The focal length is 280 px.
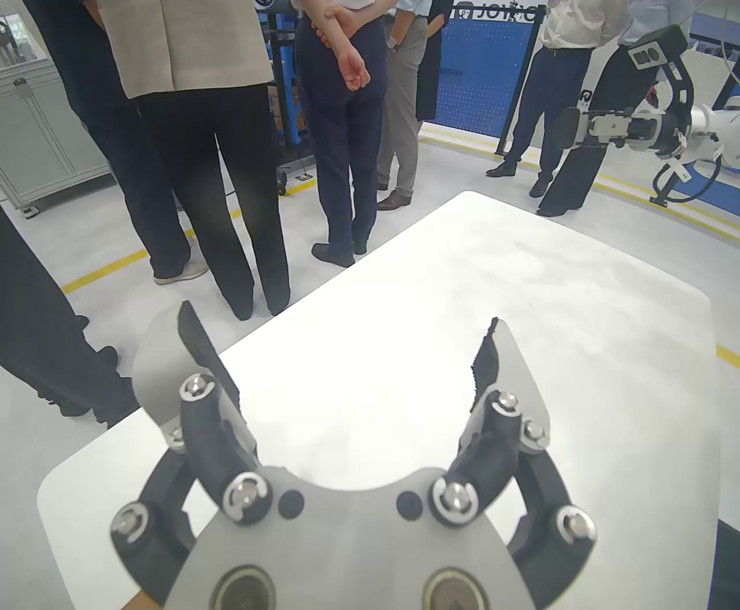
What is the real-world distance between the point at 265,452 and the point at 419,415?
0.180 metres

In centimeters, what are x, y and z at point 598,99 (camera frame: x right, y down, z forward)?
(138.6, -119.1, 142.5)

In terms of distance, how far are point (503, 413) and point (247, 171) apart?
949 millimetres

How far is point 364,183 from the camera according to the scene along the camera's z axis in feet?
4.283

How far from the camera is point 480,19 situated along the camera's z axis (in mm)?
2190

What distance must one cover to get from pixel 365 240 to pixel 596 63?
2.309 metres

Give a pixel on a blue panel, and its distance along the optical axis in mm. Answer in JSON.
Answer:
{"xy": [480, 69], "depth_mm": 2403}

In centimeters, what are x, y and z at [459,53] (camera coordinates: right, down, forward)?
(99.1, -240.7, 244.7)

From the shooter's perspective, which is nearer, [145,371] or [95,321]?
[145,371]

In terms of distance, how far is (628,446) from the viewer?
31.5 centimetres

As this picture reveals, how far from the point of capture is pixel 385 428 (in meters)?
0.318

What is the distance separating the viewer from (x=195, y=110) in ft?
2.246

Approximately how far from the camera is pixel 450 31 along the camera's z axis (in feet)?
7.884

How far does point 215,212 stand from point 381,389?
0.861 metres

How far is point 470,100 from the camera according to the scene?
2.617m

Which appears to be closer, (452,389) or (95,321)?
(452,389)

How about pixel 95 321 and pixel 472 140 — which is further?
pixel 472 140

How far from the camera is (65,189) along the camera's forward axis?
7.109ft
